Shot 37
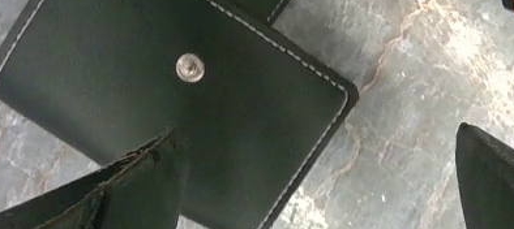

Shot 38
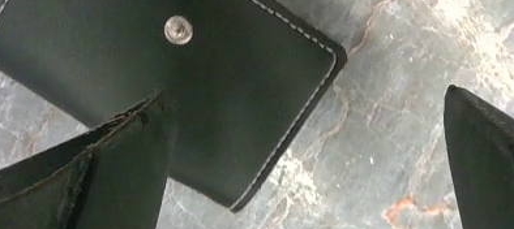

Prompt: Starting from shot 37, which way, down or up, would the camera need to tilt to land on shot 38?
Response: Down.

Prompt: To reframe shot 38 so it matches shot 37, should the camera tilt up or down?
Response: Up.

